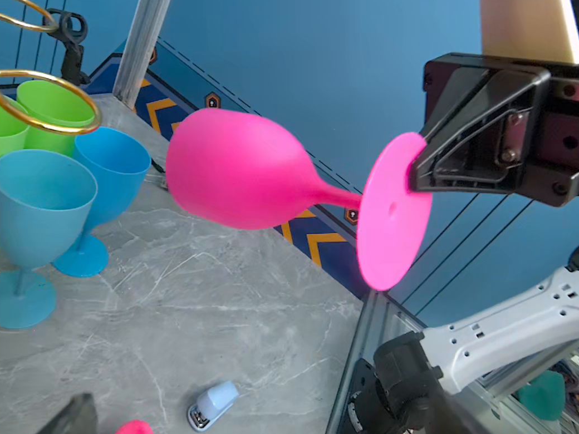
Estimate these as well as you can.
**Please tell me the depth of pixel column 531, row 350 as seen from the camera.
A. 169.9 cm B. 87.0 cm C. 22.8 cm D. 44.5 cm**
D

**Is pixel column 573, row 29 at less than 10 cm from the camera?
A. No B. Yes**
A

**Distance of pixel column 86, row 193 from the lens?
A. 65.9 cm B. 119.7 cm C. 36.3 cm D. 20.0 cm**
C

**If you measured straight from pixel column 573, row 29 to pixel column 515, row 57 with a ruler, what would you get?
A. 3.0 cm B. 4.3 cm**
A

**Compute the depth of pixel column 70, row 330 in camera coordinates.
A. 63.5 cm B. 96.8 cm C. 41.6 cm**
C

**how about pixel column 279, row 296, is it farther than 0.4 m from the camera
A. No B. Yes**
B

